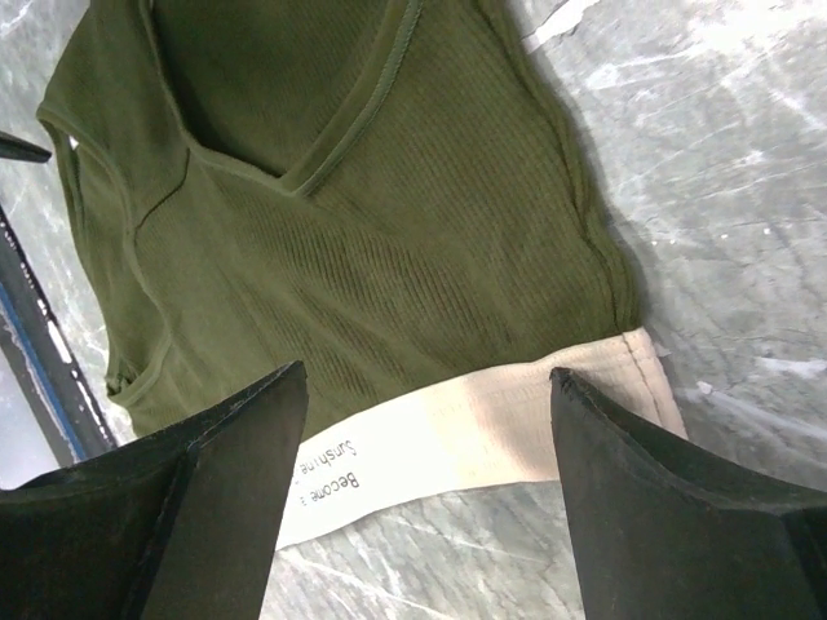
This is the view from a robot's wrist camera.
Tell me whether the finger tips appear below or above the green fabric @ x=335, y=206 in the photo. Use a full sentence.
In the photo, the finger tips are below the green fabric @ x=335, y=206.
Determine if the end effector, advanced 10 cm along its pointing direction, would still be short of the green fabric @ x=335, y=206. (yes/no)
No
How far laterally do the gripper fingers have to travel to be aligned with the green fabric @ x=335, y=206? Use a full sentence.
For the fingers to line up with the green fabric @ x=335, y=206, the hand should shift 0.030 m left.
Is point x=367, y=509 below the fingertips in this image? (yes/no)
Yes.
